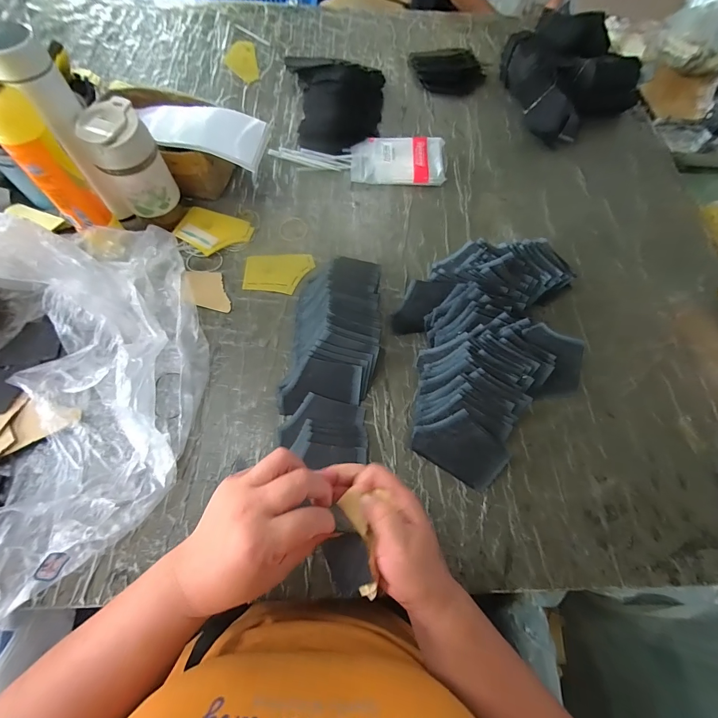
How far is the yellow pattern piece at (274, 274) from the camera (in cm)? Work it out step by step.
Opposite edges: (244, 267), (314, 267)
Physical size ≈ 11.1 cm
Size in the image = 314 − 244 = 70 px
Focal length ≈ 340 px
Depth = focal length × physical size / size in the image = 340 × 11.1 / 70 = 53.9 cm
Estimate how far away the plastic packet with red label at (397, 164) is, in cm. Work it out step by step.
Opposite edges: (350, 163), (444, 163)
Physical size ≈ 17.6 cm
Size in the image = 444 − 350 = 94 px
Depth = focal length × physical size / size in the image = 340 × 17.6 / 94 = 63.7 cm
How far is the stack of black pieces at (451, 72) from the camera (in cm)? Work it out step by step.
Opposite edges: (415, 75), (483, 67)
Physical size ≈ 15.0 cm
Size in the image = √((483 − 415)² + (75 − 67)²) = 68 px
Depth = focal length × physical size / size in the image = 340 × 15.0 / 68 = 75.0 cm
